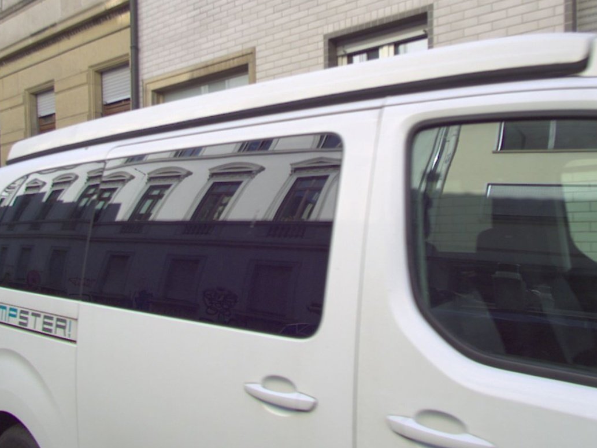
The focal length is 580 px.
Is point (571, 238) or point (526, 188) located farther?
point (526, 188)

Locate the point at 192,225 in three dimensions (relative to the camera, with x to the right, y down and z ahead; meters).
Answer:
(-0.32, 0.00, 1.70)

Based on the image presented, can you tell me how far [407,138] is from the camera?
56.3 inches

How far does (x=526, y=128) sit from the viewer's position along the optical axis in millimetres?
1318

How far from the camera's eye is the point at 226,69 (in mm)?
1693

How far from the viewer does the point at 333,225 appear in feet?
5.03

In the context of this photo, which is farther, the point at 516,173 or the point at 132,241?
the point at 132,241

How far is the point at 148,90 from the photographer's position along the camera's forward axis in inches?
73.5

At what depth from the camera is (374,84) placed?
135 centimetres

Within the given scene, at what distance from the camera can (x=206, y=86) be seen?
168cm

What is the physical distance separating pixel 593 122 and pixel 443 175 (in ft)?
1.07

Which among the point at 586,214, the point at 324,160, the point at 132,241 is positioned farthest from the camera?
the point at 132,241

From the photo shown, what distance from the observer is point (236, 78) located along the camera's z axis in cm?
161

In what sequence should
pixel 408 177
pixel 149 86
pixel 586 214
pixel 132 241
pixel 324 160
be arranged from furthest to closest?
1. pixel 132 241
2. pixel 149 86
3. pixel 324 160
4. pixel 408 177
5. pixel 586 214

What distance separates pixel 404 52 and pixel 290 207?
50 centimetres

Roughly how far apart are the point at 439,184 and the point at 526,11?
16.7 inches

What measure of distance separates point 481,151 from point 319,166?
0.40 meters

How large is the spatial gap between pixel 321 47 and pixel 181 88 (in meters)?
0.47

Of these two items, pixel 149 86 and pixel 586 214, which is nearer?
pixel 586 214

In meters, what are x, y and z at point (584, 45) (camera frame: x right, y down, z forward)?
(0.55, -0.34, 1.16)

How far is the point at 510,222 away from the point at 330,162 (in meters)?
0.41

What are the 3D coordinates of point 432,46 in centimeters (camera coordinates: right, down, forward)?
(33, -43, 145)

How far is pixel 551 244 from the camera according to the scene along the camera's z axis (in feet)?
3.96
